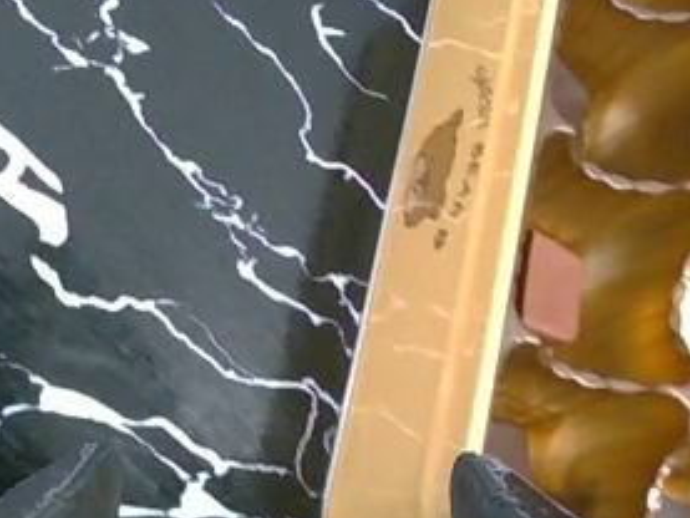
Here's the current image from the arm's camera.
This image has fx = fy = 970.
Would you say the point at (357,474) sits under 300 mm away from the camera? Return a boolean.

true

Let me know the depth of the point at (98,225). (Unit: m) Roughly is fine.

0.20

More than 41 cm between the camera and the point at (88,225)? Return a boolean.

false

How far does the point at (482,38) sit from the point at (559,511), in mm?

119

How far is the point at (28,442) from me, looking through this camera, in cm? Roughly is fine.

18

